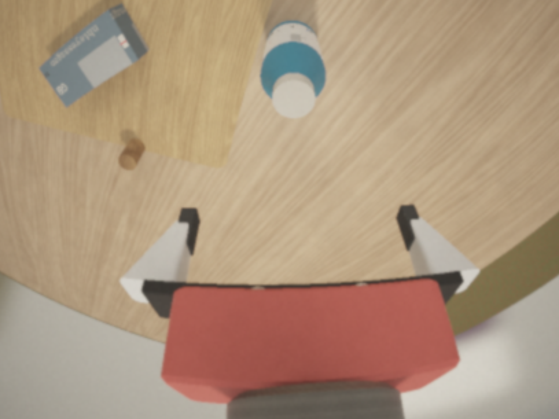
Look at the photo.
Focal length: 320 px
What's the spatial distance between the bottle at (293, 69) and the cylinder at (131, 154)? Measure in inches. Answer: 10.1
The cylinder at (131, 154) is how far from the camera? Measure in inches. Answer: 14.4
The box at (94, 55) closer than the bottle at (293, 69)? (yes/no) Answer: No
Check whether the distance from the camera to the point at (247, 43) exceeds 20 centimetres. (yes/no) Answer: Yes
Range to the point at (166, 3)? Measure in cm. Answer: 25.9
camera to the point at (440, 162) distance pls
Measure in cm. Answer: 40.7
